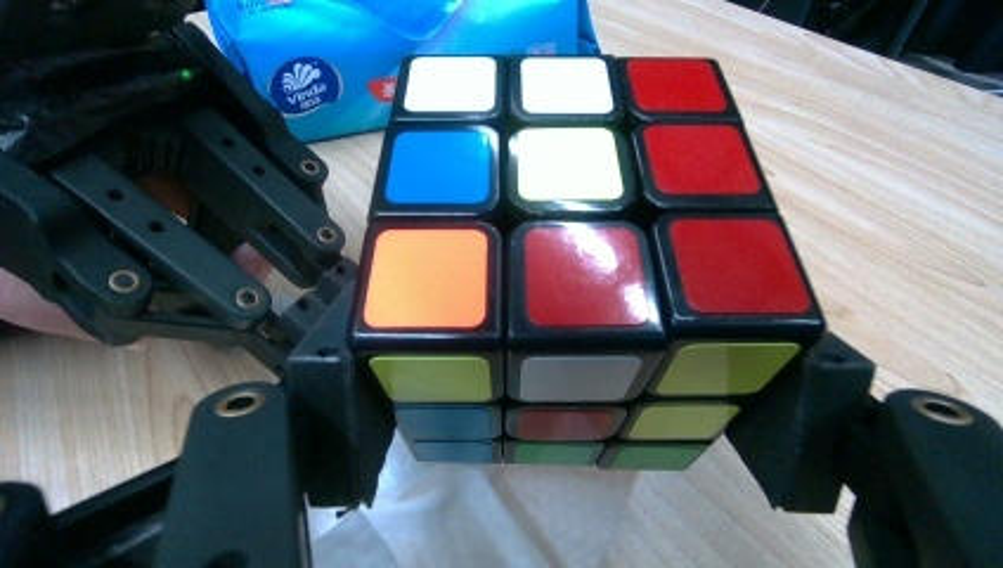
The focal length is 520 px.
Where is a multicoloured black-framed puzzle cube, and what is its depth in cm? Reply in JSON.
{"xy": [587, 306], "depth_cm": 5.5}
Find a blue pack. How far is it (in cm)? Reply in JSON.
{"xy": [318, 50], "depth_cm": 24.7}
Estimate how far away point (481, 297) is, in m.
0.056
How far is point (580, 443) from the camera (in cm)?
8.1
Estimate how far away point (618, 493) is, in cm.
15.5
